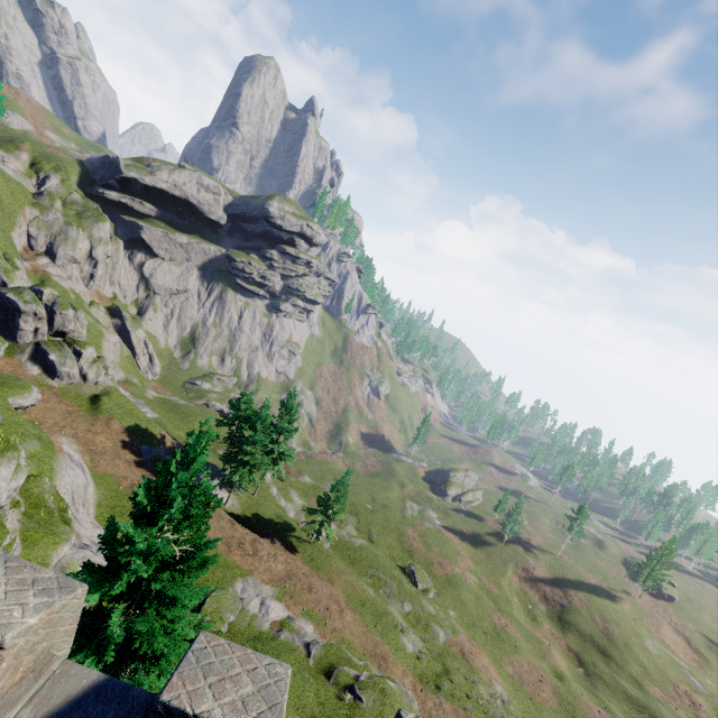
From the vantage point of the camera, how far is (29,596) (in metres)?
4.30

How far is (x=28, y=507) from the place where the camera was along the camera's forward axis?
1989 cm

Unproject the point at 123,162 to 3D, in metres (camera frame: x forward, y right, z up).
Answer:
(68.19, -44.64, 37.40)

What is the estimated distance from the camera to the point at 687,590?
78562mm

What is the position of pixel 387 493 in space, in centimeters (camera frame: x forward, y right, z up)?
(7088, 565, -2647)

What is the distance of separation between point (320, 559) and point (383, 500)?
28.9m

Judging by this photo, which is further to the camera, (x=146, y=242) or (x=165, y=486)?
(x=146, y=242)

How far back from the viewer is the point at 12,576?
14.8ft

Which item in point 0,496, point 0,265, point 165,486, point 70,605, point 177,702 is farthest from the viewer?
point 0,265

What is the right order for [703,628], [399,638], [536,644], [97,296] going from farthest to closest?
[703,628]
[97,296]
[536,644]
[399,638]

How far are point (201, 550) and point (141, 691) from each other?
9.17m

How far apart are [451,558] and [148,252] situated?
8001 centimetres

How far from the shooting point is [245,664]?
4.60m

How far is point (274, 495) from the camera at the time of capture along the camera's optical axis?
5025cm

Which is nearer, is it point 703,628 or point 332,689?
point 332,689

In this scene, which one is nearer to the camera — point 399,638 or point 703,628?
point 399,638

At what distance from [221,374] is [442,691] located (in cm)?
6243

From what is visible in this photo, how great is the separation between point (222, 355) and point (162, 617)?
70.0 metres

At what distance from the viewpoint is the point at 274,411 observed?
78.7 m

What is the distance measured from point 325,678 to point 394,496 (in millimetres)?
48677

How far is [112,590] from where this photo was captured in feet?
37.8

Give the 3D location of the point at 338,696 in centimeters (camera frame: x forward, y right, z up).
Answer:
(2238, -129, -2101)

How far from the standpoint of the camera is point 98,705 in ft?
13.7
